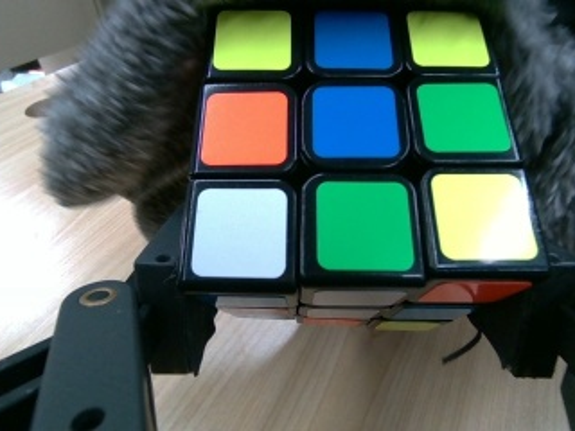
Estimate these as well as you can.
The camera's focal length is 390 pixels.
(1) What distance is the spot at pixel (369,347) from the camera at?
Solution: The camera sees the spot at pixel (369,347) at a depth of 18.7 cm.
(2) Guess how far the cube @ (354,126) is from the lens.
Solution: From where the picture was taken, the cube @ (354,126) is about 7.8 cm away.
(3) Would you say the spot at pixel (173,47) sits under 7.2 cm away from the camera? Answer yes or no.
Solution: no
